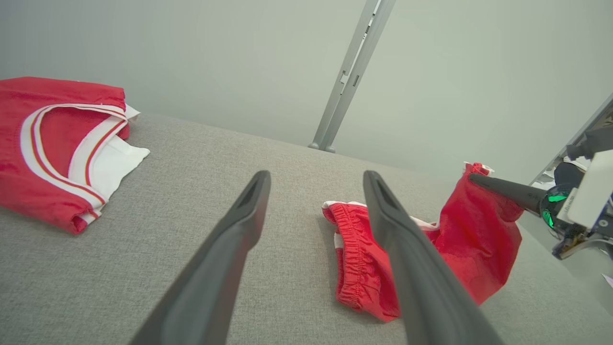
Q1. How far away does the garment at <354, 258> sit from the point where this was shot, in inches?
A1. 9.1

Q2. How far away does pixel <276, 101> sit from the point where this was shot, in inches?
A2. 28.7

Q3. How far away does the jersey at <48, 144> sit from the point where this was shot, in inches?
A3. 9.1

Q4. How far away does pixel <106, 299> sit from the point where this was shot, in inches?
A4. 7.0

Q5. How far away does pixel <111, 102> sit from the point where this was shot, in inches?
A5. 11.8

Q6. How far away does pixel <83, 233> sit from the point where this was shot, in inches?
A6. 8.3

